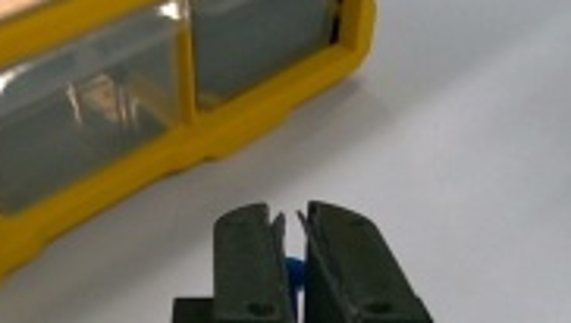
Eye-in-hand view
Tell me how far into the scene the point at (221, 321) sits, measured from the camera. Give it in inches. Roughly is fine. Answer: 3 inches
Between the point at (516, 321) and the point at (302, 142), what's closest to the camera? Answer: The point at (516, 321)
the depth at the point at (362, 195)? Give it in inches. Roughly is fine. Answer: 15 inches
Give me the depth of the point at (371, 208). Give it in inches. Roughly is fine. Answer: 14 inches
